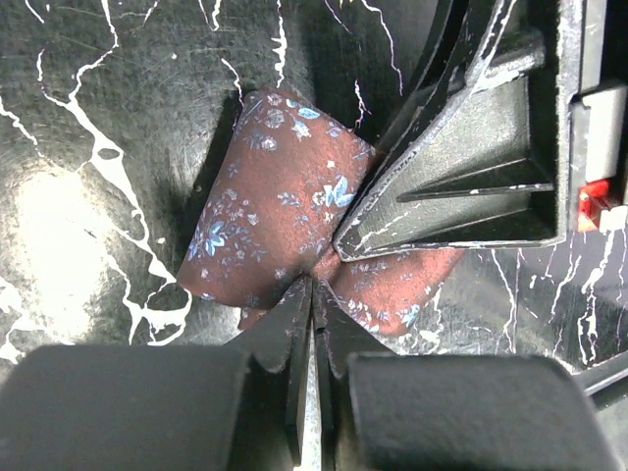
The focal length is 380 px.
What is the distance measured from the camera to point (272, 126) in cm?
12.6

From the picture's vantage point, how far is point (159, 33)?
13.8 centimetres

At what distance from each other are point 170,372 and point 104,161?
0.131m

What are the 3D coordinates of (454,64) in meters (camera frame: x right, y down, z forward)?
(0.040, -0.050, 0.108)

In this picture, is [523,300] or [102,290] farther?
[523,300]

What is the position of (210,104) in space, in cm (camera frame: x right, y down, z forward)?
(-4.1, -5.3, 15.0)

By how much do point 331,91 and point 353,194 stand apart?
0.180 ft

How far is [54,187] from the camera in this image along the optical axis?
13.7 cm

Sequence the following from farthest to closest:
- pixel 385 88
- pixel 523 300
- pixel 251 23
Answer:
pixel 523 300 > pixel 385 88 > pixel 251 23

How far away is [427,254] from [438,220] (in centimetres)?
1.9

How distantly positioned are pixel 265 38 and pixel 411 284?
0.377 ft

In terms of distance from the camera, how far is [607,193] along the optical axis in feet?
0.382

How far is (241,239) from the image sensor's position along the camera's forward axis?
0.128 meters

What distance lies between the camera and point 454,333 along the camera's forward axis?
0.748ft

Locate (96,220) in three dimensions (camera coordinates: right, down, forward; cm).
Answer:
(-8.3, -0.7, 14.4)

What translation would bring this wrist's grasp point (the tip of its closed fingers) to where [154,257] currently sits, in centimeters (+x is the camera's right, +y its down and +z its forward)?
(-6.3, -1.2, 0.6)

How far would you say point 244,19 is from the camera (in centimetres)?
14.8

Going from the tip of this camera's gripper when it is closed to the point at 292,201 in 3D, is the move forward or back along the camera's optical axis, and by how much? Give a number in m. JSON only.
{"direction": "back", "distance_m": 0.020}

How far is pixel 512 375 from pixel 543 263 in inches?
9.79

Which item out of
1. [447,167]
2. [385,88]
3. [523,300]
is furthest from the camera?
[523,300]

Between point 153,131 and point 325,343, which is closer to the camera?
point 325,343

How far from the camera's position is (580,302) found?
26.9 centimetres

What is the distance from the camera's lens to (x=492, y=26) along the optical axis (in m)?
0.091

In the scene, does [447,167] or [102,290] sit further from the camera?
[102,290]

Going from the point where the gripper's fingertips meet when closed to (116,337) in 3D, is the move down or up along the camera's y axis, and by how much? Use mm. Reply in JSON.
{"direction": "down", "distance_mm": 21}

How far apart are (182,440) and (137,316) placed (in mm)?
136

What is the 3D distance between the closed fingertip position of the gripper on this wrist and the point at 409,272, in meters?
0.041
